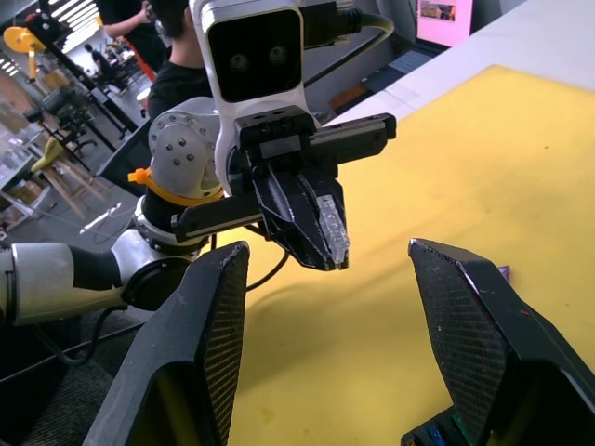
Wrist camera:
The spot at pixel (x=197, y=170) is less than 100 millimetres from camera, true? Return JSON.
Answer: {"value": false}
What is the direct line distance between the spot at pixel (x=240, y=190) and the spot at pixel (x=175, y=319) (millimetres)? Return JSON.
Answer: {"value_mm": 112}
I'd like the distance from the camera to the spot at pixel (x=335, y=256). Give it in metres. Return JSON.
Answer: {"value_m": 0.107}
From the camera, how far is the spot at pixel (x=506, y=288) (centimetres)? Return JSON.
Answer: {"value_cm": 6.9}
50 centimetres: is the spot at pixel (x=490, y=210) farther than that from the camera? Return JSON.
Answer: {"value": false}
